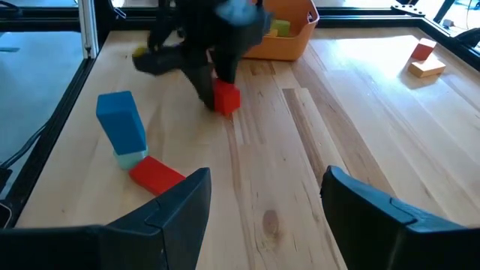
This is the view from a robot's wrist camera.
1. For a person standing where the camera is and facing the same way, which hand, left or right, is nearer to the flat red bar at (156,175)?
Left
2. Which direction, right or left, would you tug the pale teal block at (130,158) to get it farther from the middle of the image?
Left
